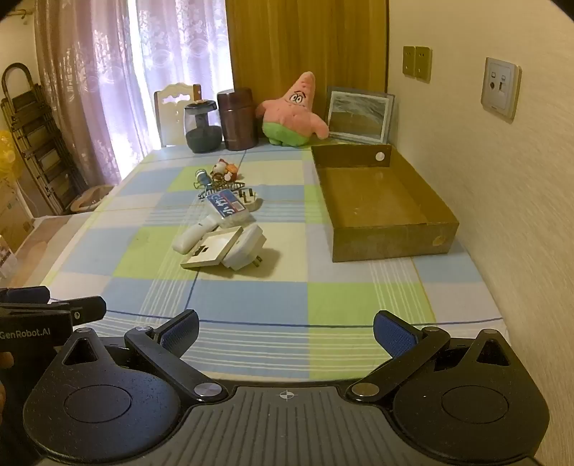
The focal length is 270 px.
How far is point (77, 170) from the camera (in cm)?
178.2
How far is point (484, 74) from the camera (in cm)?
27.0
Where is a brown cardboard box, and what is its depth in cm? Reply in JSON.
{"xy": [383, 211], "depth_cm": 50.5}
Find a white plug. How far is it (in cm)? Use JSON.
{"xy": [246, 250], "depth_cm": 37.7}
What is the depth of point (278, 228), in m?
0.49
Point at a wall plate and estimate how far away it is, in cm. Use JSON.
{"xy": [407, 51], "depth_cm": 51.6}
